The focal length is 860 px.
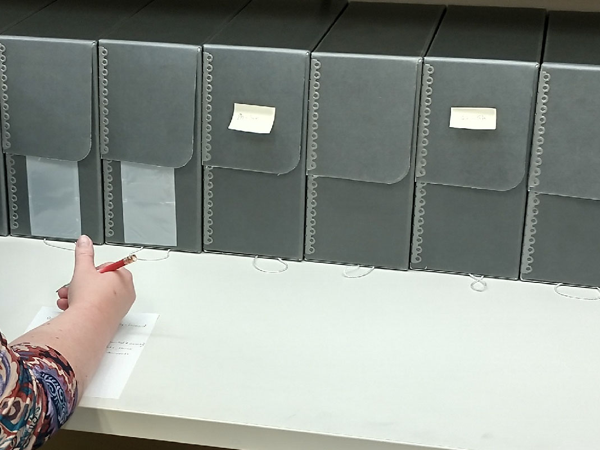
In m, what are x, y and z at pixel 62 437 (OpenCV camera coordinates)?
(-0.43, 0.38, 1.53)

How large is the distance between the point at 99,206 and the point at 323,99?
1.27 feet

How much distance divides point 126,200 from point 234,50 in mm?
290

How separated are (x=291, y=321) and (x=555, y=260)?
0.40 m

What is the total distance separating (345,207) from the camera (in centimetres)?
126

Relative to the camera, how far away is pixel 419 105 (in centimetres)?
119

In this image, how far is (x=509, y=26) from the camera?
1323 mm

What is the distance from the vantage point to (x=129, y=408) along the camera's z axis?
0.97 metres

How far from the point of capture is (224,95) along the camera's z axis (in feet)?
4.02

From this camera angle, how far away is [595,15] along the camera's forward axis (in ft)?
4.65

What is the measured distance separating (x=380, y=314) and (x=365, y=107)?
288 millimetres

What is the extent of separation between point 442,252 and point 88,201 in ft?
1.78

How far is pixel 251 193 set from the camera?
1.27 metres

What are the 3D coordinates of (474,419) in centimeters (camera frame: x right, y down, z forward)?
(20, 22, 97)

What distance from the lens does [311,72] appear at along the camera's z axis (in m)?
1.20

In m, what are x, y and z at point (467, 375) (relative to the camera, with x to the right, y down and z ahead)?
(0.20, 0.18, 1.05)

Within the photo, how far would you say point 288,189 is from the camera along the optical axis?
1259 mm

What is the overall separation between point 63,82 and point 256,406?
58 cm
